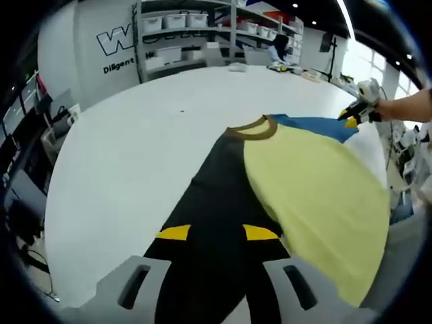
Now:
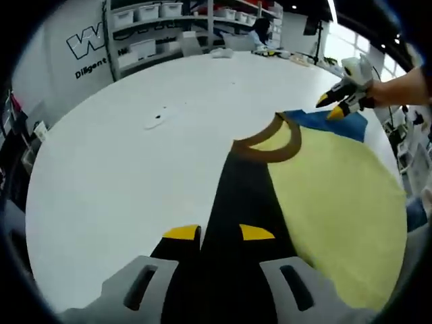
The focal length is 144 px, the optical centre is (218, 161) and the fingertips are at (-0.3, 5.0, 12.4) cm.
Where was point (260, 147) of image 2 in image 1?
[245, 132]
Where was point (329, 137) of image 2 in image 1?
[305, 133]
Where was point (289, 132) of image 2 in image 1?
[268, 126]
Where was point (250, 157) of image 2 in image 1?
[235, 136]
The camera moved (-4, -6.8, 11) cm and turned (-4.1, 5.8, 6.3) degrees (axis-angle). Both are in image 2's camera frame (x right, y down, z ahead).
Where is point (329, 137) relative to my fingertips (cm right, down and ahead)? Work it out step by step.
Match in image 1: (305, 133)
Lens distortion: too large to triangulate
Estimated depth ~ 20.9 cm
Right of the camera ~ 20.7 cm
Down from the camera ~ -4.6 cm
Offset = (right, down, depth) - fingertips = (20.7, -4.6, 20.9) - (-0.3, 5.0, 12.4) = (21.0, -9.6, 8.5) cm
Between the fingers? no
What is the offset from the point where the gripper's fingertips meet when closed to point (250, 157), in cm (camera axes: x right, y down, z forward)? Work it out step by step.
Match in image 1: (235, 136)
Lens distortion: small
With the camera's turn undone = (235, 136) rotated by (4.1, -5.8, -6.3) degrees = (217, 124)
Shift in x = 217 - 250 = -33 px
Pixels from centre = 217 - 218 = -1 px
Depth = (focal length * move right - pixels from centre * move ahead) / shift = (144 * (-4) - (-1) * 11) / (-33) = (-576 - (-11)) / (-33) = -565 / (-33) = 17.1 cm
Right of the camera = (x - centre x) * depth / focal length = (250 - 218) * 17.1 / 144 = 3.8 cm
Down from the camera = (y - centre y) * depth / focal length = (157 - 161) * 17.1 / 144 = -0.5 cm
Offset = (right, down, depth) - fingertips = (3.8, -0.5, 17.1) - (-0.3, 5.0, 12.4) = (4.1, -5.5, 4.7) cm
Between the fingers? no
